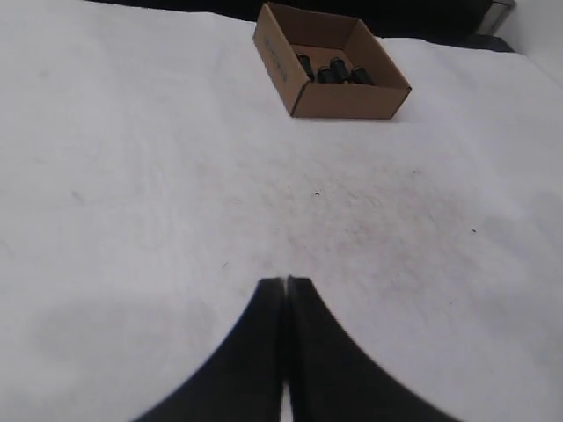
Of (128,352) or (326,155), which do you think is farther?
(326,155)

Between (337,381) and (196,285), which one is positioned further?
(196,285)

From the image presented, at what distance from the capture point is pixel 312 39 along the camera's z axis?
23.59 inches

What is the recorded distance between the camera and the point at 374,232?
420 mm

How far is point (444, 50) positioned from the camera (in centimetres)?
76.4

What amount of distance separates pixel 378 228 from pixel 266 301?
1.110ft

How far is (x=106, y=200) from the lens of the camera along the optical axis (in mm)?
346

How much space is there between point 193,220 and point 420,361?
214 millimetres

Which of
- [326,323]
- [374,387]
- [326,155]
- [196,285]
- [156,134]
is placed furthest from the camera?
[326,155]

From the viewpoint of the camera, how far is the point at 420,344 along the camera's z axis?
1.165 ft

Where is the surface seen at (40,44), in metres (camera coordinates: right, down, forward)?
(-0.241, -0.148, 0.439)

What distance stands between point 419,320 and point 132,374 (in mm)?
230

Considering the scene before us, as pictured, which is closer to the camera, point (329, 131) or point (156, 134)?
point (156, 134)

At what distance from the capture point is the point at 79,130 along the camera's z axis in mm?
383

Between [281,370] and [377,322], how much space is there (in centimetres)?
27.0

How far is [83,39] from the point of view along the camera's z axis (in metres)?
0.47

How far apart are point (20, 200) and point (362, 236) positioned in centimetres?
28.5

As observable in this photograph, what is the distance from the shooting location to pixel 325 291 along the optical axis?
0.36 m

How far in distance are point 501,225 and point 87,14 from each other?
0.52 m

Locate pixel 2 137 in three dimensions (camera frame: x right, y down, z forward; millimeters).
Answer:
(-225, -44, 353)

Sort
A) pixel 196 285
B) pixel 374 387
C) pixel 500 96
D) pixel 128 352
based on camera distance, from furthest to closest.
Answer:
pixel 500 96 > pixel 196 285 > pixel 128 352 > pixel 374 387

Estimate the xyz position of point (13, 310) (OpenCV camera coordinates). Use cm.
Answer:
(-16.7, 7.4, 27.3)

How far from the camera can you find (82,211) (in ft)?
1.09
